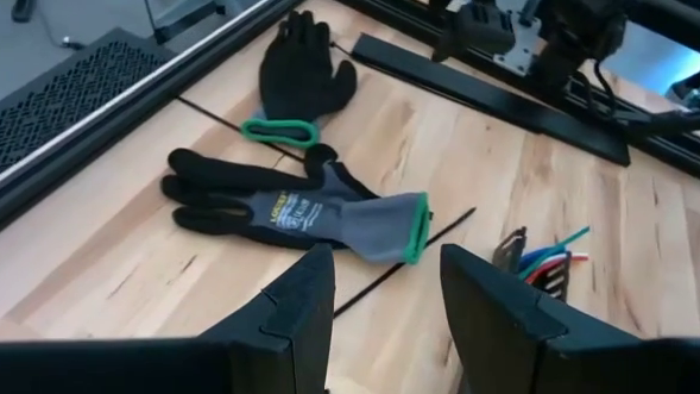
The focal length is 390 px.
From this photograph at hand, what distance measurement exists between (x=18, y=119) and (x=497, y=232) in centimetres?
76.3

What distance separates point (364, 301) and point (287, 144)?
0.583 ft

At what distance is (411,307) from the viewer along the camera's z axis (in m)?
0.328

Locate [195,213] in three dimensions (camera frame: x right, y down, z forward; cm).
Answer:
(-12.8, 1.4, 32.0)

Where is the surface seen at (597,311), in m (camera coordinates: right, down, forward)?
(0.241, 0.111, 0.369)

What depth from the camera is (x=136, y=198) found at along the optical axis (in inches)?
12.89

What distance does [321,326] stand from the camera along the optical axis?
0.083m

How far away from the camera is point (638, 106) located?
60.1 cm

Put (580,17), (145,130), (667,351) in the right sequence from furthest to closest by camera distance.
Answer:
(580,17) > (145,130) > (667,351)

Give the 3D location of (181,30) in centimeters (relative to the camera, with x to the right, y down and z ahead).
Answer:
(-75.4, -74.4, 171.6)

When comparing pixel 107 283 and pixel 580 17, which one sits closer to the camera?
pixel 107 283

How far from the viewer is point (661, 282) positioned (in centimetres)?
41.0

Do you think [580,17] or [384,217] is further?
[580,17]

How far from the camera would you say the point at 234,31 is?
0.459m

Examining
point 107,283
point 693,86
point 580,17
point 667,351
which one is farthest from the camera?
point 693,86

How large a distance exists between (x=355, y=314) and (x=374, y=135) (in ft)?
0.681

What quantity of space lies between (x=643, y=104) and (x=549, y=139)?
244 millimetres

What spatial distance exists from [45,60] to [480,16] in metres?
1.732

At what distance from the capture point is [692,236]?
18.37 inches

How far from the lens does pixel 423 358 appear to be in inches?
11.99

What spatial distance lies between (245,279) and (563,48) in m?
0.495

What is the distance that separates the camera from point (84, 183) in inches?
12.75
